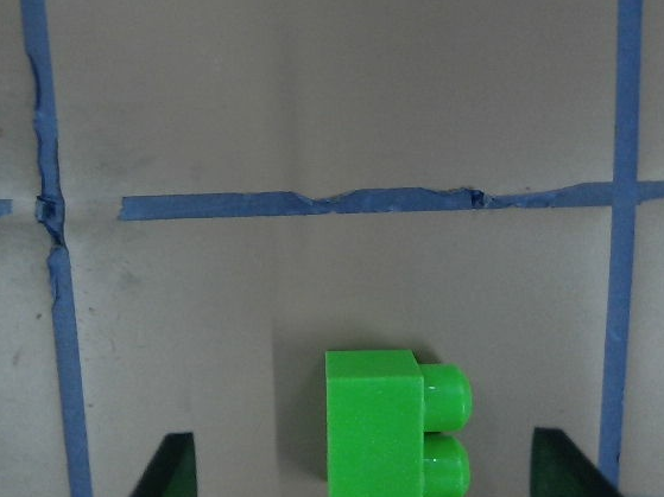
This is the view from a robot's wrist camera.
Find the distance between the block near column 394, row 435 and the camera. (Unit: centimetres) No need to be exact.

21

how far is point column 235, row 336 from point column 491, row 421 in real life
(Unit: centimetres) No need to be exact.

12

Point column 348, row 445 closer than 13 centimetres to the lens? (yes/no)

no

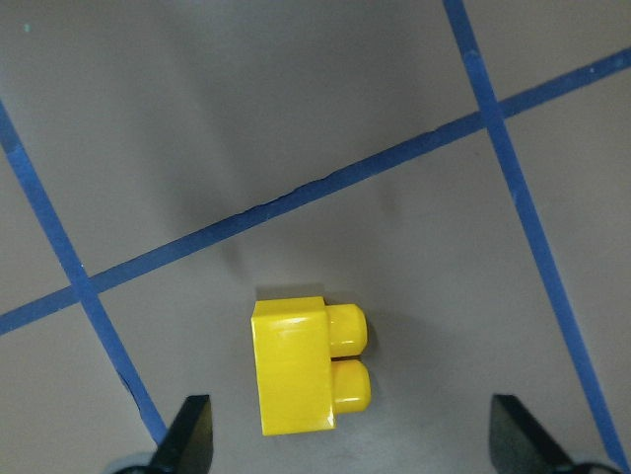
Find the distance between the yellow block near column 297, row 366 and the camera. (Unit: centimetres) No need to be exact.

22

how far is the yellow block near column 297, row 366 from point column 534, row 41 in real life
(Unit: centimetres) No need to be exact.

20

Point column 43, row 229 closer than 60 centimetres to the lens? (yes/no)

yes

